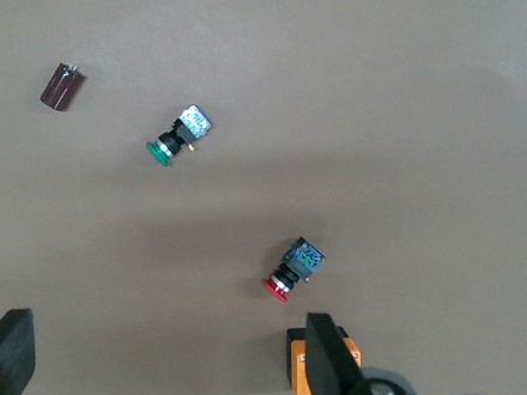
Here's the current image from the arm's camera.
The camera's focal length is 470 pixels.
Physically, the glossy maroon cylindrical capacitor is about 5.5 cm in length.
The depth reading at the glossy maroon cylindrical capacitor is 54.1 cm.
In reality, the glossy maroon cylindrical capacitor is 3.3 cm wide.
